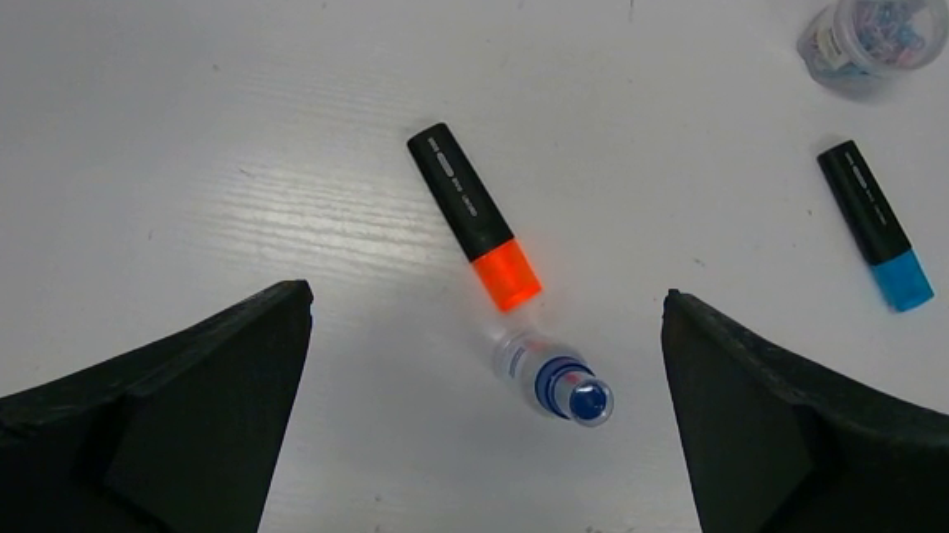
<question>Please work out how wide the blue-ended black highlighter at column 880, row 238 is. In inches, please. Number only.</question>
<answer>1.0</answer>
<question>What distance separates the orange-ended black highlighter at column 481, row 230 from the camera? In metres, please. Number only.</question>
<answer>0.336</answer>
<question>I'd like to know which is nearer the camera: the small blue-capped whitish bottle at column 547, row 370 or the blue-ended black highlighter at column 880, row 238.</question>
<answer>small blue-capped whitish bottle</answer>
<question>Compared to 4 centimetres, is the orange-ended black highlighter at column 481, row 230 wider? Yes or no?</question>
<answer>no</answer>
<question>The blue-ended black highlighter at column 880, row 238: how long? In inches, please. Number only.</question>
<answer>4.1</answer>
